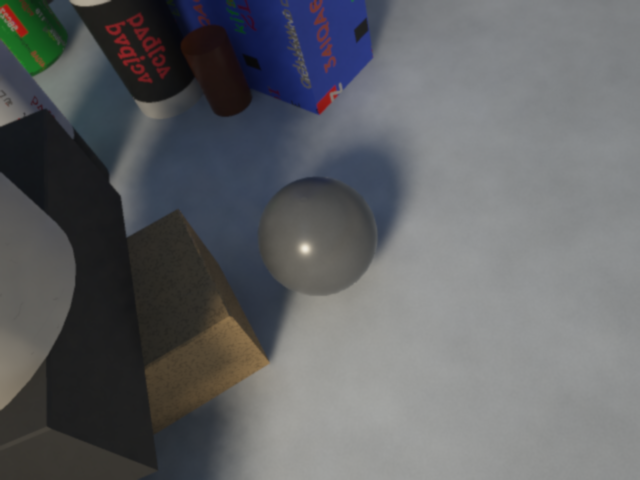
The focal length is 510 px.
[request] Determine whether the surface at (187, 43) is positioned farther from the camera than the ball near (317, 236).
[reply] yes
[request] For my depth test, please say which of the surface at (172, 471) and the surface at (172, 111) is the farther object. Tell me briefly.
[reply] It would be the surface at (172, 111).
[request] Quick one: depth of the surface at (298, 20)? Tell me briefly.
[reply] Its depth is about 278mm.
